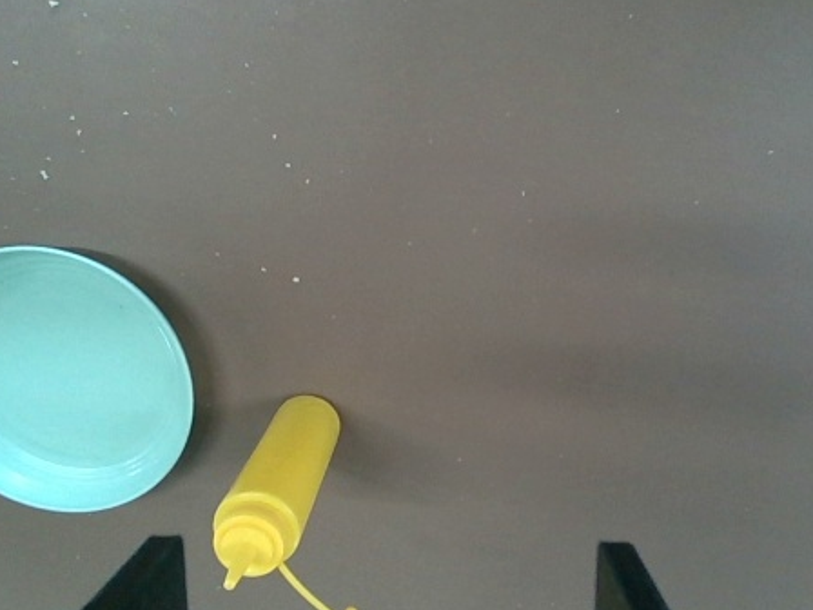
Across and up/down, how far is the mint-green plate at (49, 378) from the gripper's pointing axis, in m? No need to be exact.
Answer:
0.27 m to the left and 0.04 m down
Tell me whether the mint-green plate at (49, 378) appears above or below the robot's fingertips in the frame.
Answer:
above
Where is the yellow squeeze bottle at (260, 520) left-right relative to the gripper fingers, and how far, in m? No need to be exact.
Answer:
0.08 m to the left
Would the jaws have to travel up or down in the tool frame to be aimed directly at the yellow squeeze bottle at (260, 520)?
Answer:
down
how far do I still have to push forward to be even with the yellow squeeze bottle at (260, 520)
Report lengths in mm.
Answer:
197 mm
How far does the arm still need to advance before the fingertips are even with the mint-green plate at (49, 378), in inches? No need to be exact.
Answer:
13 in
